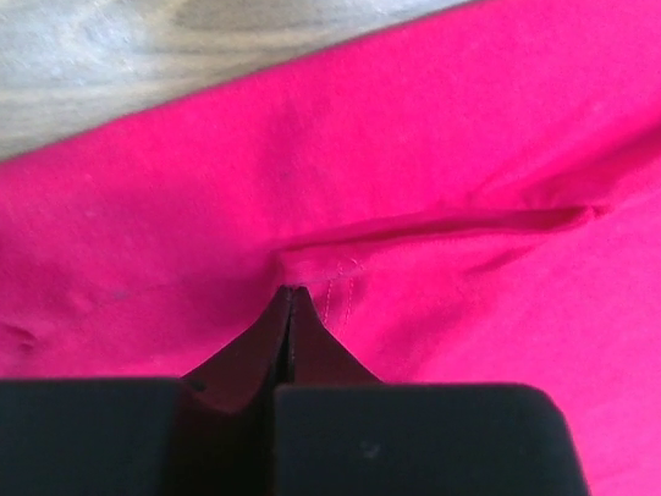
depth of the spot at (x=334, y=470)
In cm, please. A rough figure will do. 3 cm
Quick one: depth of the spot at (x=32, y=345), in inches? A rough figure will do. 6 in
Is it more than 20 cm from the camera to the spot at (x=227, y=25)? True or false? False
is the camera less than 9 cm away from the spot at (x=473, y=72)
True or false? False
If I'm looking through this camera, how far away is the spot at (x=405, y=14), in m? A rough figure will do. 0.13 m
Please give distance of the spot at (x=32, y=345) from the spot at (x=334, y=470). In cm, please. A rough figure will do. 15 cm
